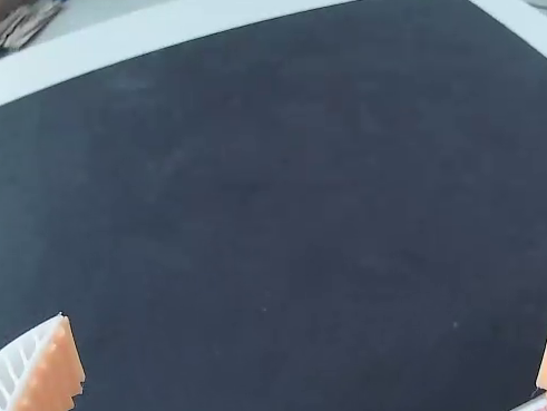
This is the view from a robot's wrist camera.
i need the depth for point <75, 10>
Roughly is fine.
2.51 m

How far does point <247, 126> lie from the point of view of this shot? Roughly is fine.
0.66 m

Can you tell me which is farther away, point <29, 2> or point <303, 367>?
Point <29, 2>

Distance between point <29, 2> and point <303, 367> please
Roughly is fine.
2.65 m

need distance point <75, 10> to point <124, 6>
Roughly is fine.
0.24 m

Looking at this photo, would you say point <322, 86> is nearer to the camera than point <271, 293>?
No

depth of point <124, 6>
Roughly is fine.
2.49 m

